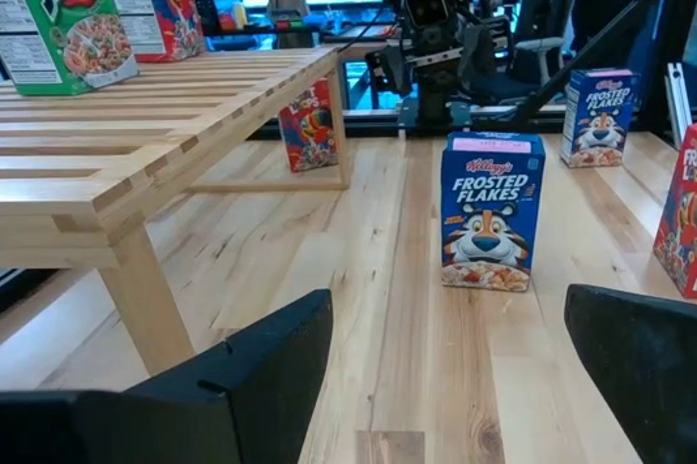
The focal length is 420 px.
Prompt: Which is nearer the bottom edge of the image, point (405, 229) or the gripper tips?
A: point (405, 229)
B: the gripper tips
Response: B

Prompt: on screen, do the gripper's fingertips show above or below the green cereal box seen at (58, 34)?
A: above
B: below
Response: B

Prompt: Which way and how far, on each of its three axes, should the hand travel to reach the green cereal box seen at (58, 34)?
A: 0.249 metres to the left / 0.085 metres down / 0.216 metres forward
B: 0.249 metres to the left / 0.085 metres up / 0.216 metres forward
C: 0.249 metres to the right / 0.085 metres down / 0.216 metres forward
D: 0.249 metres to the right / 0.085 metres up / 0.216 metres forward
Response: B

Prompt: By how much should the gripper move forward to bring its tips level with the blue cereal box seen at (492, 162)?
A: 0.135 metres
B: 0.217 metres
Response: B

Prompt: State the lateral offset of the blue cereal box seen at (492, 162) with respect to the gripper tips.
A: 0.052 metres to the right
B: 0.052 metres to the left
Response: A

